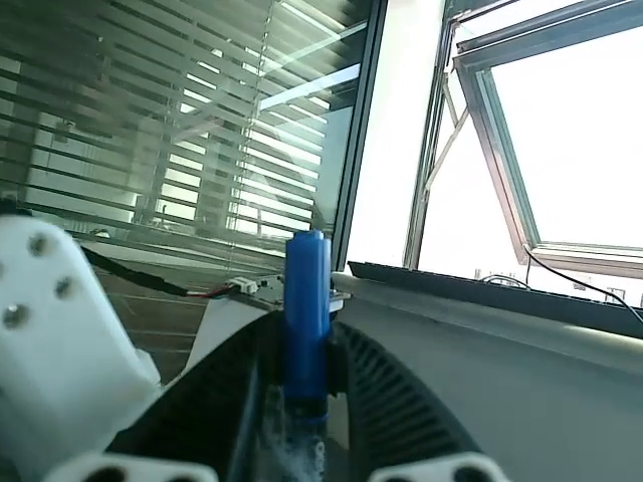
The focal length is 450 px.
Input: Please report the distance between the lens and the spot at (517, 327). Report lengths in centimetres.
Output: 44 centimetres.
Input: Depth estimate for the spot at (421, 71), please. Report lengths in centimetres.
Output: 81 centimetres.
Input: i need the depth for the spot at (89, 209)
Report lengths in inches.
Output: 22 inches.
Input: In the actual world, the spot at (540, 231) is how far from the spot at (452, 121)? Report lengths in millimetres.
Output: 305 millimetres.
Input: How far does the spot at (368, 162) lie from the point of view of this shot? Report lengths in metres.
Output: 0.74 metres.
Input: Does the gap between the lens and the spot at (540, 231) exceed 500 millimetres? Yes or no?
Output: Yes.
